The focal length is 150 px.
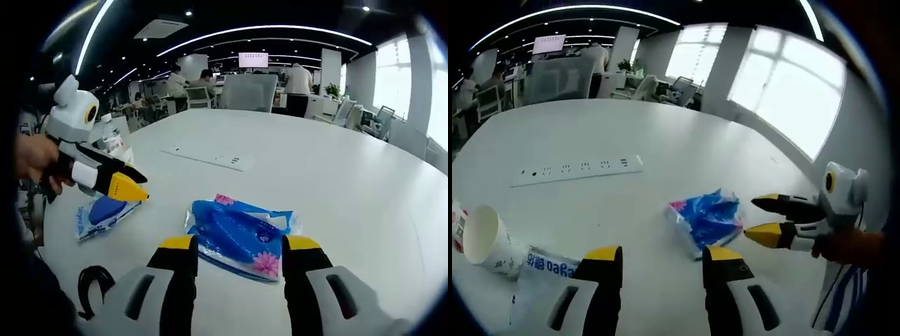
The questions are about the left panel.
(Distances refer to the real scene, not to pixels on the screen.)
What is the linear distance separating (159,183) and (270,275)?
0.285 m

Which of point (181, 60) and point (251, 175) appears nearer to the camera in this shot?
point (251, 175)

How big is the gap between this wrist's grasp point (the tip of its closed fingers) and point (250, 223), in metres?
0.046

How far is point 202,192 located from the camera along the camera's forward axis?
282mm

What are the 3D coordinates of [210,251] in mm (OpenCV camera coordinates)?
(-32, 102, 167)

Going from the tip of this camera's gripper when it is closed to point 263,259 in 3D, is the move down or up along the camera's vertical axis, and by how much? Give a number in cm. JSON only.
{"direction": "down", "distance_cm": 4.7}

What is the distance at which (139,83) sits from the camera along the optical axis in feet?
13.084

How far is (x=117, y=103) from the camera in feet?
11.796

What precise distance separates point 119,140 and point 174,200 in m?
0.249

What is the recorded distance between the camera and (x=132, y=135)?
634mm

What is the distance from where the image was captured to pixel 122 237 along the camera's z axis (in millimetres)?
183

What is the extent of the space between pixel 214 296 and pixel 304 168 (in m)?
0.332

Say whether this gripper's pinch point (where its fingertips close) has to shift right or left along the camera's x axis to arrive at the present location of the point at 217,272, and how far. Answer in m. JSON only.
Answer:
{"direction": "left", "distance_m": 0.036}

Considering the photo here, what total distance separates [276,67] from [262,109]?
490.7 centimetres

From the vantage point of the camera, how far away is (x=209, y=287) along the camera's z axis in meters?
0.139

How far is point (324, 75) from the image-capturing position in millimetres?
3341

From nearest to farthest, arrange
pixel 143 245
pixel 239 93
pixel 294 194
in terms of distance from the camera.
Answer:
pixel 143 245
pixel 294 194
pixel 239 93

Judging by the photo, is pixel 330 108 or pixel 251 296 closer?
pixel 251 296

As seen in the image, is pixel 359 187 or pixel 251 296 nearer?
pixel 251 296

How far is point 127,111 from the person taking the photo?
3615mm

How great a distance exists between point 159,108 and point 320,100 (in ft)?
14.255

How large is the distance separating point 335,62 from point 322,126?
470.0cm

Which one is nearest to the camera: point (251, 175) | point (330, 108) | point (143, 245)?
point (143, 245)

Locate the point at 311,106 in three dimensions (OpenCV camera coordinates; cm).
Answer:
(137.8, -119.5, 228.9)

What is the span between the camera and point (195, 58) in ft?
13.253

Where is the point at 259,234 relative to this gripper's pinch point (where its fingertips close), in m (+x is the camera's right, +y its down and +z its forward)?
(0.016, 0.022, 0.039)

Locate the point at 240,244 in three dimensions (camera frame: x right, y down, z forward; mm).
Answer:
(4, 86, 159)
